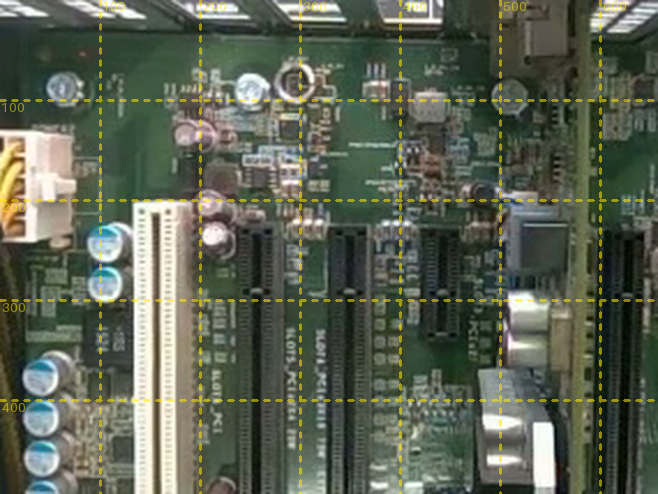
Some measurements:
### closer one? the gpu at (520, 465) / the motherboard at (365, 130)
The gpu

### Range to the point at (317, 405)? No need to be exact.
8in

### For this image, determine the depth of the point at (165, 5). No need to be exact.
7in

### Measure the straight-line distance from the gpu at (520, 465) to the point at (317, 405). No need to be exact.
4in

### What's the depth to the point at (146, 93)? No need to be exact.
8in

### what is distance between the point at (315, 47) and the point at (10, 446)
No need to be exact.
4in

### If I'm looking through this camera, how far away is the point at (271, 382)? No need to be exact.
8in

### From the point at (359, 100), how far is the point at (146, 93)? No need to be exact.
2in

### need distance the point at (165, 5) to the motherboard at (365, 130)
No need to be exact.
2in

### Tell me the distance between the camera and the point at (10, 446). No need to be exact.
9in

